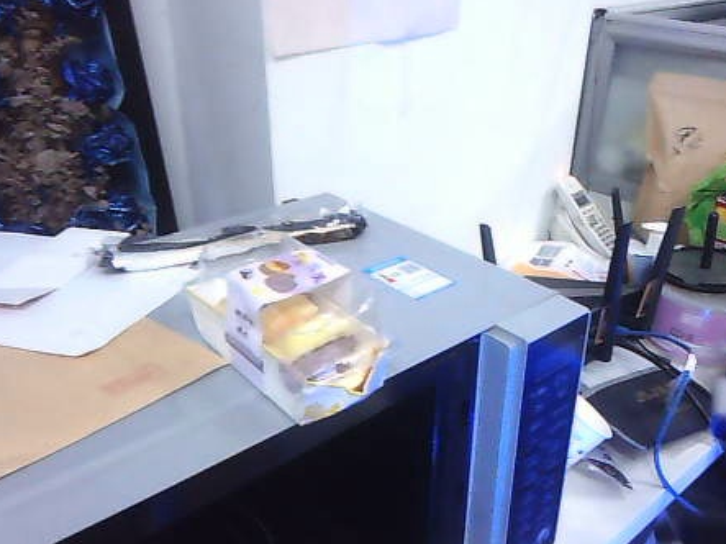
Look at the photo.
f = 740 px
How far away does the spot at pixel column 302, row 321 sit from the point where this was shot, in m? 0.426 metres
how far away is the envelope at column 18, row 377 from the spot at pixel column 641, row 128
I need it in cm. 114.5 centimetres
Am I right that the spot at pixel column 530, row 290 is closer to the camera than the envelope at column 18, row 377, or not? no
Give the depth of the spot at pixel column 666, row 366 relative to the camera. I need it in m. 0.858 metres
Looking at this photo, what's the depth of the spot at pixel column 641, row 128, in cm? 130.3 centimetres
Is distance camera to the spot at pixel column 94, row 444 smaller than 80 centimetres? yes
